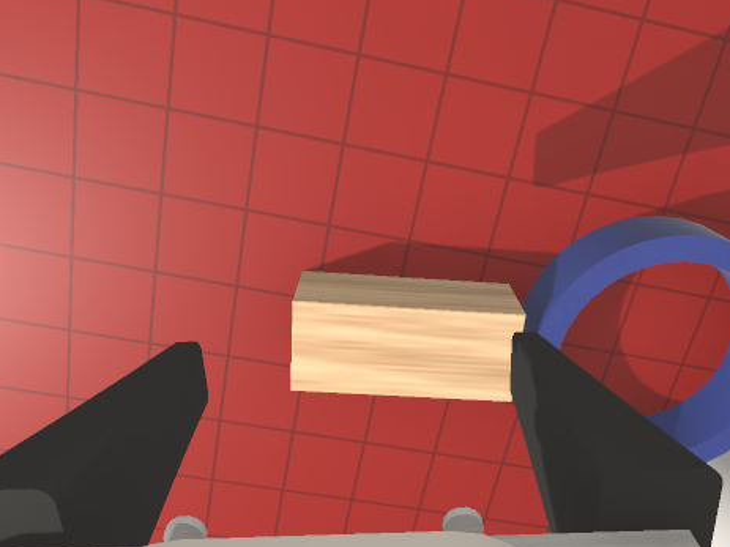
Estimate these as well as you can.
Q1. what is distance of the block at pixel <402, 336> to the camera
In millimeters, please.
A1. 198 mm.

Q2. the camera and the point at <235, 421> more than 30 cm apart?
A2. No.

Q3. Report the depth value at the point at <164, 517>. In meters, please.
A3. 0.261 m.

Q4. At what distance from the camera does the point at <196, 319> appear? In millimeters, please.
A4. 229 mm.

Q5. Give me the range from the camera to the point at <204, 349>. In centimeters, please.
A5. 23.3 cm.

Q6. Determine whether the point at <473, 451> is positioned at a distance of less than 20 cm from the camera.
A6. No.

